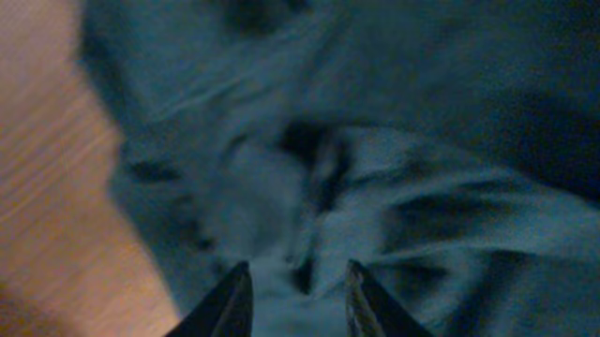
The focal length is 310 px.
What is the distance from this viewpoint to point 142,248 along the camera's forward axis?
0.16 metres

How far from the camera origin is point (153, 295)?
165 mm

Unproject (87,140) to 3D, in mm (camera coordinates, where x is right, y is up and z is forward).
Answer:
(-111, 15, 156)

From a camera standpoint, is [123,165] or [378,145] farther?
[123,165]

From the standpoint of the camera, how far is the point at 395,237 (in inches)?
5.46

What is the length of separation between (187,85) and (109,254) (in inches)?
4.04

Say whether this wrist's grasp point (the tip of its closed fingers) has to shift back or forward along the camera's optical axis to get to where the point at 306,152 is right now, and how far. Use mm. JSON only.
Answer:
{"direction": "forward", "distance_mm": 45}

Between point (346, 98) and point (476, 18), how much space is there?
60 mm

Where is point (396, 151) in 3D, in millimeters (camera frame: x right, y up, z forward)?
(41, 8, 133)

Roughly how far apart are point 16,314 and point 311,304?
18.0 cm

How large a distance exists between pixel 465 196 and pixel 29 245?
23.3cm

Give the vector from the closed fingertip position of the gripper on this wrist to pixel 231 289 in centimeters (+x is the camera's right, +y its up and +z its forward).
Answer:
(-1.6, 0.5, -2.2)

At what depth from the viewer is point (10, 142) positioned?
164 millimetres

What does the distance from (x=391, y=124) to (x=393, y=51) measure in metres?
0.03

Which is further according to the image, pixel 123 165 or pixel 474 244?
pixel 123 165

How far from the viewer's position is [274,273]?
0.15 meters

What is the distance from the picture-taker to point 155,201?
0.510 ft

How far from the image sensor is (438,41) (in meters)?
0.12

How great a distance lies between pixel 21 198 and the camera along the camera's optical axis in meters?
0.17

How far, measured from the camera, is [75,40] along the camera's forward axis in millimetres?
148

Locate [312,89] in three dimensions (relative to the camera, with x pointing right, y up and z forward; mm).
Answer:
(5, 35, 135)

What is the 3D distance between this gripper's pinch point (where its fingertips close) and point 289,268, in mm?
54

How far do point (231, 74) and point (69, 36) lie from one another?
85mm

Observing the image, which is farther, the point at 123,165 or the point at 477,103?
the point at 123,165

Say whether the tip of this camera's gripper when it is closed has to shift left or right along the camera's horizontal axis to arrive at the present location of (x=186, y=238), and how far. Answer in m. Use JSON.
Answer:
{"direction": "left", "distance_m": 0.059}
